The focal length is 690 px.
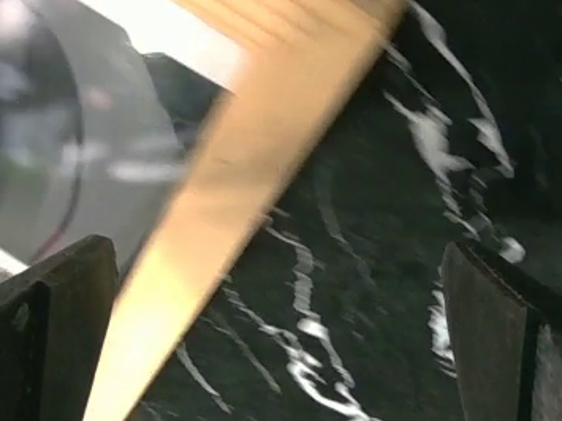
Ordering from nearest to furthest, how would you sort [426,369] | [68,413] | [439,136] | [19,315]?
1. [19,315]
2. [68,413]
3. [439,136]
4. [426,369]

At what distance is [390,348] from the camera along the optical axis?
0.664 ft

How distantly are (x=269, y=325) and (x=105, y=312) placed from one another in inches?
3.07

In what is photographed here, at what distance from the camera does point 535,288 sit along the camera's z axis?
10.8 centimetres

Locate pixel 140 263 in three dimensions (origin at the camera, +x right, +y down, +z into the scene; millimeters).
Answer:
(-40, 15, 201)

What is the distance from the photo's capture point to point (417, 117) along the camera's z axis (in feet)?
0.490

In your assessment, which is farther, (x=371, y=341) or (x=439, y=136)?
(x=371, y=341)

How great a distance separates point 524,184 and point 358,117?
4.0cm

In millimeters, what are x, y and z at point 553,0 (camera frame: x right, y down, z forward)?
(51, -39, 123)

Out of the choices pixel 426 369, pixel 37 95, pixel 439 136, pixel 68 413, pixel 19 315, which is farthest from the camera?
pixel 426 369

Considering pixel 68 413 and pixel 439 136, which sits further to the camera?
pixel 439 136

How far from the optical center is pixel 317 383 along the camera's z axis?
22.6 centimetres

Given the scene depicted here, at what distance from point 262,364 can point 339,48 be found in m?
0.126

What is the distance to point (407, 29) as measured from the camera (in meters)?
0.137

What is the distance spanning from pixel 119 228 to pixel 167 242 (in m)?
0.017

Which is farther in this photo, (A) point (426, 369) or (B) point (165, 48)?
(A) point (426, 369)

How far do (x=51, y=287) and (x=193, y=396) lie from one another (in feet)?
0.500

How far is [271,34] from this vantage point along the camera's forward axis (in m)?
0.141

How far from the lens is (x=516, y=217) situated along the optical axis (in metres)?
0.157

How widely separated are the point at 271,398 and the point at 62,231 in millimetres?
91

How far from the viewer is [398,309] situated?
0.624 feet

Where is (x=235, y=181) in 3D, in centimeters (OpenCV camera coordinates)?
(-1.1, -0.7, 17.1)

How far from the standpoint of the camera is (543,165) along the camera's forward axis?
14.6 cm
